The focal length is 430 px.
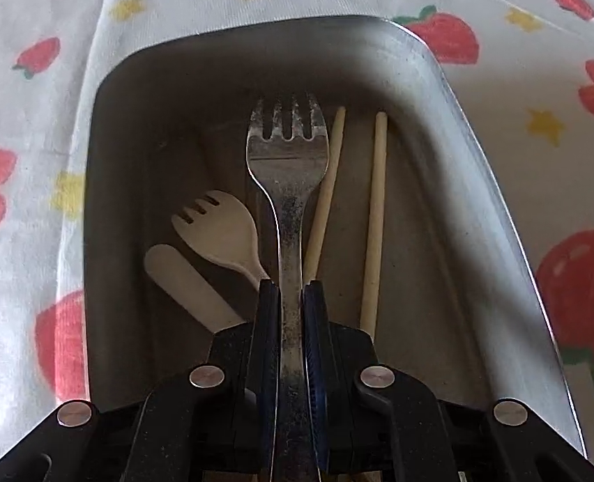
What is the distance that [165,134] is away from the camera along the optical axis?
0.177 meters

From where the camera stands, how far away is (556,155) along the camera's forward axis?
0.186 metres

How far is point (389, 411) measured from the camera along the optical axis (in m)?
0.075

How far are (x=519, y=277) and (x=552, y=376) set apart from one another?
31 mm

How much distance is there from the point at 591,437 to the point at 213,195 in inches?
7.37

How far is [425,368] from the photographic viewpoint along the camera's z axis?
5.92 inches

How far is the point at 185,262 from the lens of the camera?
151 mm

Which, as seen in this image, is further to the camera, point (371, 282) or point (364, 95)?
point (364, 95)

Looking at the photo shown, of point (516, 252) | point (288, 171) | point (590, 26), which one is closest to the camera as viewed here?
point (516, 252)

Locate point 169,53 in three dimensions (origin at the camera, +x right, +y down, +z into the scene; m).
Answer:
(-0.048, -0.069, 0.143)

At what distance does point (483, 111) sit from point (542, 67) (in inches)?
2.58

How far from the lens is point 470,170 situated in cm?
12.9

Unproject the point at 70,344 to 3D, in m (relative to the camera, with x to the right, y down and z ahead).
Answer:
(-0.091, 0.044, 0.153)

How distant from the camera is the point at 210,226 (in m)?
0.150

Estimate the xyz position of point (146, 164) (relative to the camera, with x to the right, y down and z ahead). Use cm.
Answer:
(-6.4, -3.2, 17.3)

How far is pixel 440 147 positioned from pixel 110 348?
130 millimetres

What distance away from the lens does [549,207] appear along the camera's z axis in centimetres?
17.5

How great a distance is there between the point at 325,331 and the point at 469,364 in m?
0.083

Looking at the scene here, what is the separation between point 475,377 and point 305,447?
86 millimetres

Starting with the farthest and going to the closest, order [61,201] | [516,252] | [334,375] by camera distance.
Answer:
1. [61,201]
2. [516,252]
3. [334,375]

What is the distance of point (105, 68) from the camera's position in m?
0.211

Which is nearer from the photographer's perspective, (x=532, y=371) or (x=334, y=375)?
(x=334, y=375)
